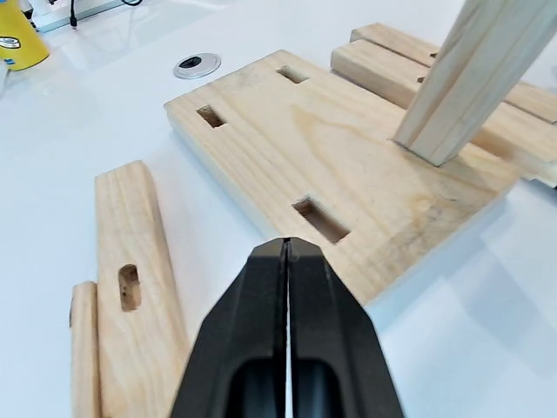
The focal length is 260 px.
In the depth comparison of point column 118, row 255 and point column 230, row 226, the closer one is point column 118, row 255.
Point column 493, row 92 sits 125 mm from the camera.
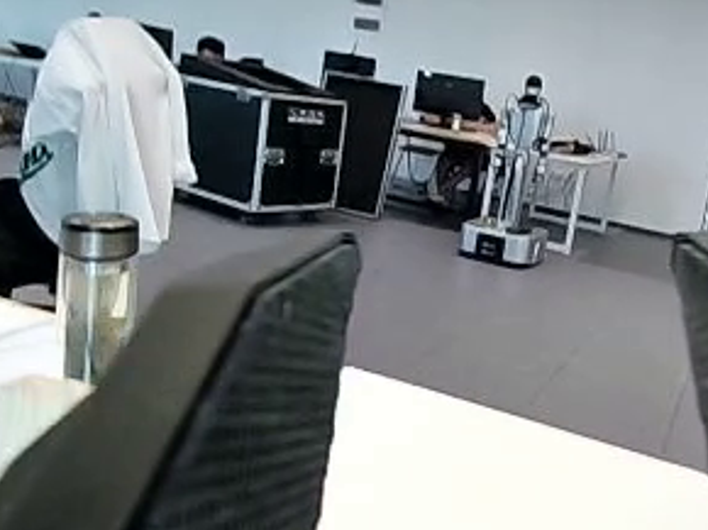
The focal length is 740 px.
In the depth comparison of point column 474, row 416 and point column 74, row 147, the closer one is point column 474, row 416.
Point column 111, row 103 sits 1962 mm from the camera.
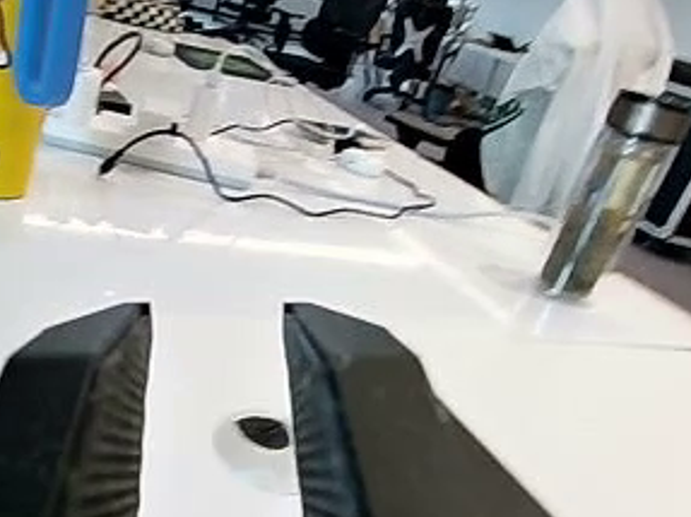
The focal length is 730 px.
In the depth comparison of point column 71, row 186 and point column 405, row 191, the closer one is point column 71, row 186.
Point column 75, row 376 sits 70 mm from the camera.
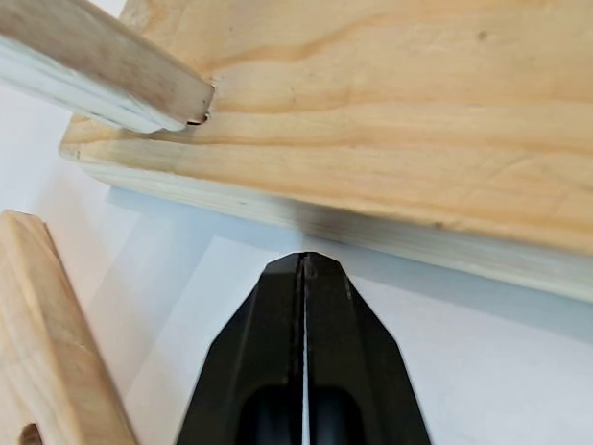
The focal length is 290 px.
In the depth comparison of point column 194, row 38 and point column 404, row 61, the closer one is point column 404, row 61.
Point column 7, row 48 sits 67 mm from the camera.
